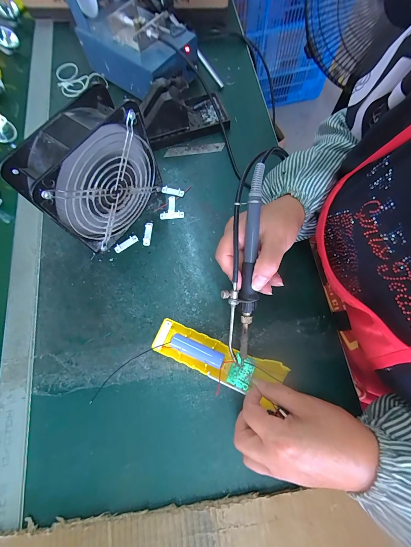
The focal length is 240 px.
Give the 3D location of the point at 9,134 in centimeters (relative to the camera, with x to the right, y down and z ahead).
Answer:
(-35.6, -25.3, 44.0)

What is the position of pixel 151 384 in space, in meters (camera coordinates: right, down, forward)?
(-0.067, 0.139, 0.302)

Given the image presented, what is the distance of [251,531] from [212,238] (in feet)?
1.114

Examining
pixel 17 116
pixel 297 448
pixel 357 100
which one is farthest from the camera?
pixel 17 116

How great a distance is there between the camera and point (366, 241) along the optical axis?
228 millimetres

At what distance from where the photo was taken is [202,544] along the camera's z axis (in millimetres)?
247

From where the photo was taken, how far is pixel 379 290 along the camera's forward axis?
0.217 metres

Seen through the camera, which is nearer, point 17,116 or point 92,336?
point 92,336

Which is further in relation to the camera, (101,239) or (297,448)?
(101,239)

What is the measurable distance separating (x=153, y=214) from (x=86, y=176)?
133 millimetres

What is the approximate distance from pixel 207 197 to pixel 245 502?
1.273 ft

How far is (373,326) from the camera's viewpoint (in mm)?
212

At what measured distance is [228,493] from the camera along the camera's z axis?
26.6 cm

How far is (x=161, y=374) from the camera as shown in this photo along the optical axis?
30.6 centimetres

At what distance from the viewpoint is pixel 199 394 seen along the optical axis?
297 millimetres

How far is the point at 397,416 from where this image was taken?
0.709 ft

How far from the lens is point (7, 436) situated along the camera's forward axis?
0.948ft

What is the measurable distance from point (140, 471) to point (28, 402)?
0.526 ft

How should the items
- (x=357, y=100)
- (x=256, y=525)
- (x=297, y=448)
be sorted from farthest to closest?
(x=357, y=100) > (x=256, y=525) > (x=297, y=448)

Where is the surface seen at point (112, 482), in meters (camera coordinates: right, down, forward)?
(-0.106, 0.236, 0.274)

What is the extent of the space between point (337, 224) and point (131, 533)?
0.386 m

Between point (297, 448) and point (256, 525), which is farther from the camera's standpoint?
point (256, 525)

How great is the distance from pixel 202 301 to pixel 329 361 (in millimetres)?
178
